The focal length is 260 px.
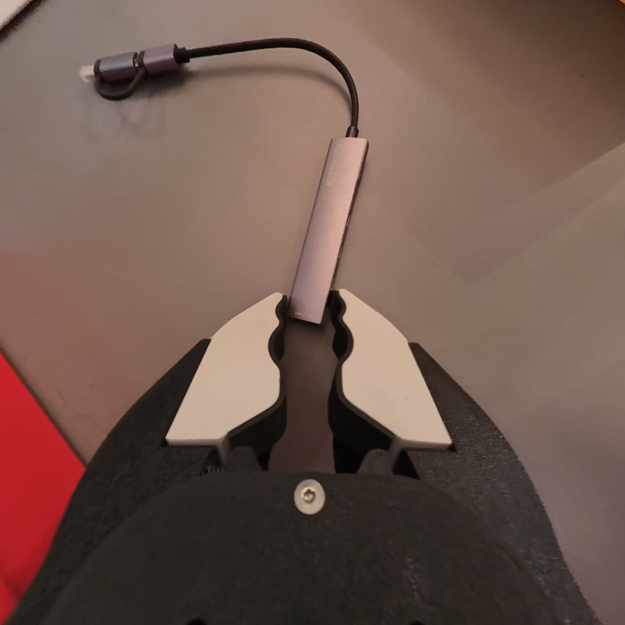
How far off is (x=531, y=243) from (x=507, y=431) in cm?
10.2

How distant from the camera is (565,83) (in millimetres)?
153

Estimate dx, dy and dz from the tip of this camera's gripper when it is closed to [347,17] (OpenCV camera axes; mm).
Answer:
(23, -174, 18)

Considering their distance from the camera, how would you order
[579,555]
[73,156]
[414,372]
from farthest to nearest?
[73,156] > [579,555] > [414,372]

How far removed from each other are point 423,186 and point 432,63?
0.08 metres

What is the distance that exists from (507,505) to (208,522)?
57 millimetres

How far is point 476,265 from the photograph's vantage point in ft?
0.48

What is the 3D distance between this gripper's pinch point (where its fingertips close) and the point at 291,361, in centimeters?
3.7

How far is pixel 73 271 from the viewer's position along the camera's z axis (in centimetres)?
15.4

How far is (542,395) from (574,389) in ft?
0.06

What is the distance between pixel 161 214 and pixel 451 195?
16.9 cm

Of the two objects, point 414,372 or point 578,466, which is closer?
point 414,372

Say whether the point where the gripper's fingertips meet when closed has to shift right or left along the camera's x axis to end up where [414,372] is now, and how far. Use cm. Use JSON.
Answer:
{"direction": "right", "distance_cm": 3.3}

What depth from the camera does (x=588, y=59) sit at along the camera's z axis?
0.504ft

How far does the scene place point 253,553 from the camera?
0.139 ft

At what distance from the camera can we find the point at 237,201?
0.15 m

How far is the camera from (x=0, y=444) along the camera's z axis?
115 mm

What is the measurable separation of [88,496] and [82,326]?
0.441 ft

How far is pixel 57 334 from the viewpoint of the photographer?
0.493 ft

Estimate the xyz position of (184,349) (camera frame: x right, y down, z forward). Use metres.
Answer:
(-0.072, 0.021, 0.147)

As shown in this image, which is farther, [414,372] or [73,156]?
[73,156]

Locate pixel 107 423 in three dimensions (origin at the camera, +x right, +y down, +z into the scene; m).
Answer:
(-0.113, 0.061, 0.145)

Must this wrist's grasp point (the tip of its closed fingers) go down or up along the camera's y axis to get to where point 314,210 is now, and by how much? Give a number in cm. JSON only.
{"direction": "up", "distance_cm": 5.0}

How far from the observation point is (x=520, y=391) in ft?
0.45

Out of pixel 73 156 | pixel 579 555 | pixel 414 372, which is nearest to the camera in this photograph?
pixel 414 372

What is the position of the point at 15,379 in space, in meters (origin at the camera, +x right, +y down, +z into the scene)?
(-0.162, 0.036, 0.143)

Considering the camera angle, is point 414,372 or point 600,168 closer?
point 414,372
